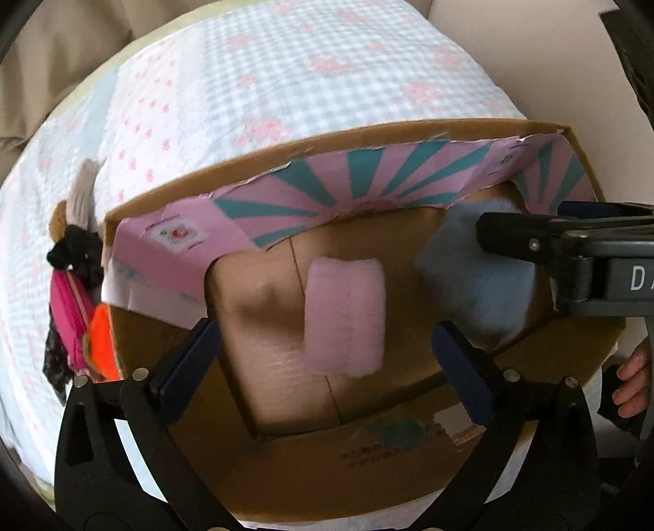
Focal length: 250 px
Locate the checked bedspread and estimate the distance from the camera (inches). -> x=285, y=73, 8.3 in
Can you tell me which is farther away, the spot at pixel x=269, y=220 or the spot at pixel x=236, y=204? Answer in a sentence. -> Out of the spot at pixel x=269, y=220 and the spot at pixel x=236, y=204, the one further from the camera is the spot at pixel x=269, y=220.
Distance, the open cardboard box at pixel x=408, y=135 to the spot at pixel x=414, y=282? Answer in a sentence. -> Measured in 3D, the distance from the open cardboard box at pixel x=408, y=135 to the spot at pixel x=414, y=282 is 4.0 in.
